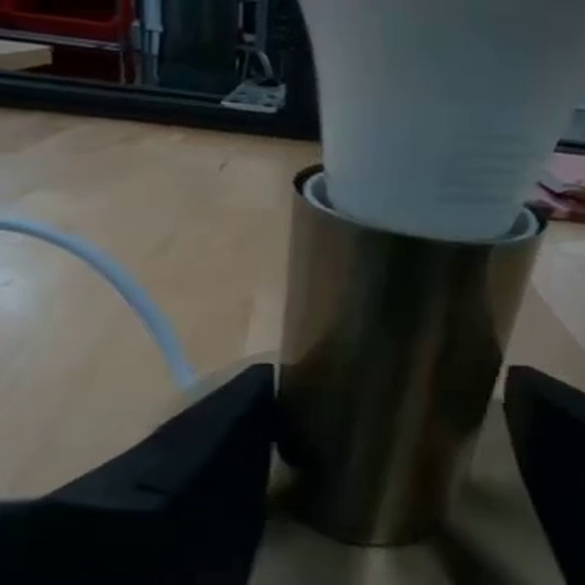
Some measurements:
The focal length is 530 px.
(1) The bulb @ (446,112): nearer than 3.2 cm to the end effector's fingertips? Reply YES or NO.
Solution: NO
